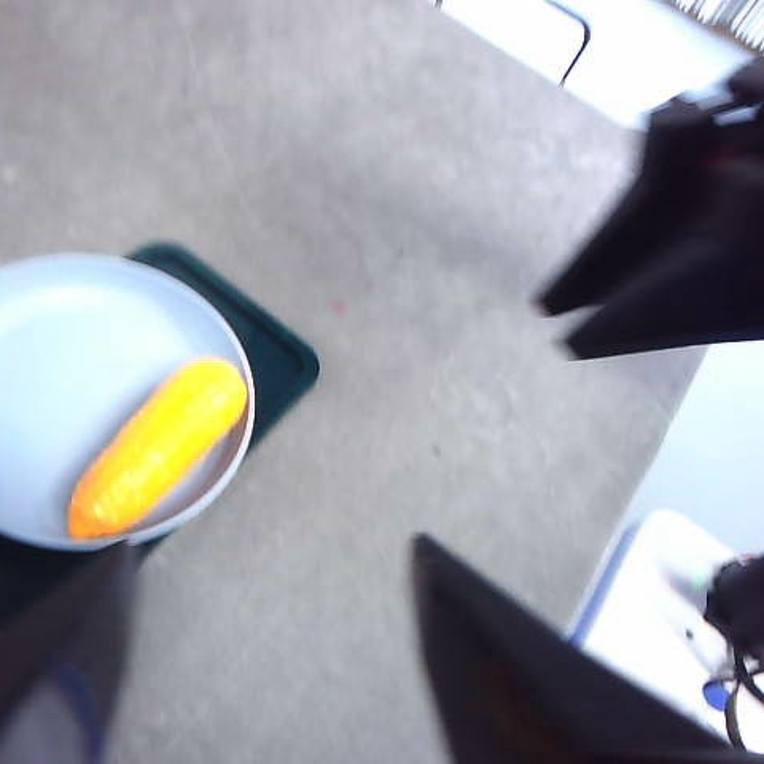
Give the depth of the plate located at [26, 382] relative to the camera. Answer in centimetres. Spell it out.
forty-six centimetres
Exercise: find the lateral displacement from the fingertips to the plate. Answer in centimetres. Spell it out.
sixteen centimetres left
